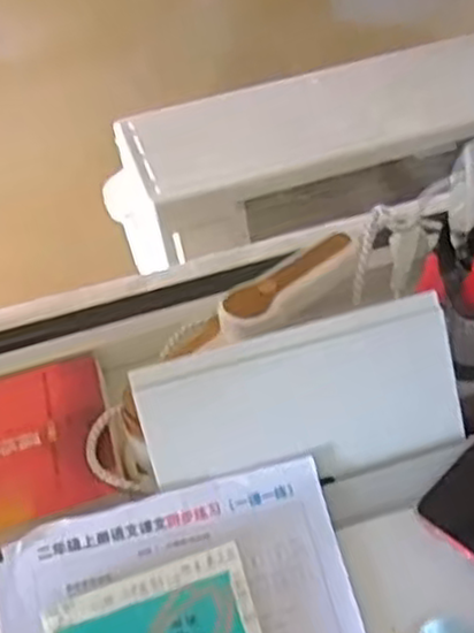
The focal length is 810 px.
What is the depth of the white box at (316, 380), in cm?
58.0
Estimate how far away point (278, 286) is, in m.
0.631
